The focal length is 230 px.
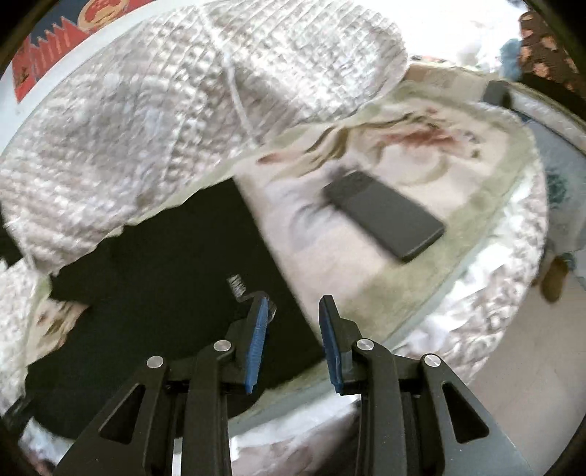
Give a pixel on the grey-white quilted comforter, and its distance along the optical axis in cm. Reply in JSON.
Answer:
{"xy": [183, 110], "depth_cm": 38.8}

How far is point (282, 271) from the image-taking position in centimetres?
23.8

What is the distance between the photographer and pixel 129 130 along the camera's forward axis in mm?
366

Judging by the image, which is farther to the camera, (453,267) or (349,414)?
(453,267)

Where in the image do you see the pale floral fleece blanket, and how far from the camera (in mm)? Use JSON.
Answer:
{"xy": [366, 293], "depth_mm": 191}

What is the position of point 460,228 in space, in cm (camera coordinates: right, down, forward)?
(19.7, -1.9, 20.9)

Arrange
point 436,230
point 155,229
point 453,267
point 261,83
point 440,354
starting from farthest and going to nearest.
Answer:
point 261,83 > point 155,229 > point 436,230 > point 453,267 > point 440,354

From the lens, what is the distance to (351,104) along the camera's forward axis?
0.578m

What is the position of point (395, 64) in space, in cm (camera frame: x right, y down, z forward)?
(35.4, -62.0, 52.3)

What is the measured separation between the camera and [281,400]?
154mm

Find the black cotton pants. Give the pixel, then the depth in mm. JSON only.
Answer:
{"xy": [158, 293], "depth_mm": 244}

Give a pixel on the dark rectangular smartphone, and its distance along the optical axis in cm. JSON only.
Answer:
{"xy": [385, 216], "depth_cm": 23.9}

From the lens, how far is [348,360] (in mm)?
72

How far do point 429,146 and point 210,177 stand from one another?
17.59 inches

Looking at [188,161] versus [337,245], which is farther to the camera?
[188,161]

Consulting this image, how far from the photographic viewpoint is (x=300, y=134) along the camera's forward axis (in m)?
0.468

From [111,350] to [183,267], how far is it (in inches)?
6.08

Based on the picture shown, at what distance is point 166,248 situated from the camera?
302 mm

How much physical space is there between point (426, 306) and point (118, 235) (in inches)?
21.37

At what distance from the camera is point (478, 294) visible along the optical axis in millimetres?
160

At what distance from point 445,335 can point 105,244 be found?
1.907ft
